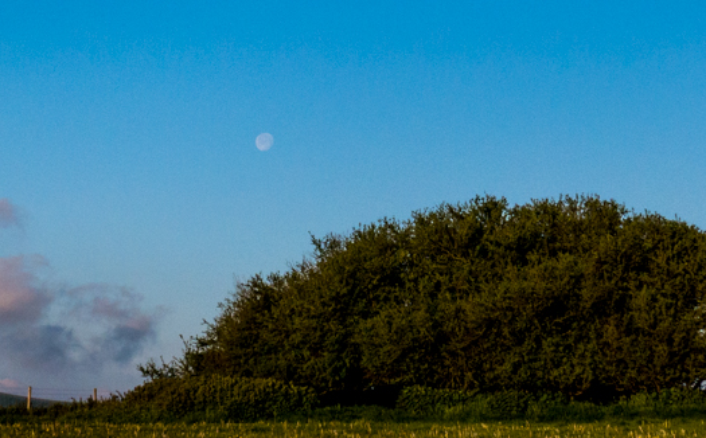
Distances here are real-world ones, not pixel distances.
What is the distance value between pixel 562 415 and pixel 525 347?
4708 millimetres

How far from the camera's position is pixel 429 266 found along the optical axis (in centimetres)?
4304

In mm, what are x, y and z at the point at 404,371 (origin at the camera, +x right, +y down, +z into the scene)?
(2491, 7435, 40840)

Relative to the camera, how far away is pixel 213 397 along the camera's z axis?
3721 cm

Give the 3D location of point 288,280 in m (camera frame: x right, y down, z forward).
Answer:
(-3.47, 3.33, 45.60)

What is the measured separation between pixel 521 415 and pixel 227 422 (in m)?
12.3

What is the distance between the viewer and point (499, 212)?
44544mm

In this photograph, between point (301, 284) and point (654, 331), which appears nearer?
point (654, 331)

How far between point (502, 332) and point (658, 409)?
26.2ft

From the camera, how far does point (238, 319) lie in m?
45.0

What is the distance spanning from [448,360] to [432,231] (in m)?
7.12

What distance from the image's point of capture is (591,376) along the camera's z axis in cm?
3781

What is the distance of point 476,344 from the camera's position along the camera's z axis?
3974 centimetres

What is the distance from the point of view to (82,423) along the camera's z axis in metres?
30.7

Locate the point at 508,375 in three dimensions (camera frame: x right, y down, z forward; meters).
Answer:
(7.20, 7.25, 38.71)

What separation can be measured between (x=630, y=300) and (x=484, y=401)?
327 inches

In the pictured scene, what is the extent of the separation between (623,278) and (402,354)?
10.9 m

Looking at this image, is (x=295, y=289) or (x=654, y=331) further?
(x=295, y=289)

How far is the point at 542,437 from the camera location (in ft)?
68.6

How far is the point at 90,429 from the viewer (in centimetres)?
2618
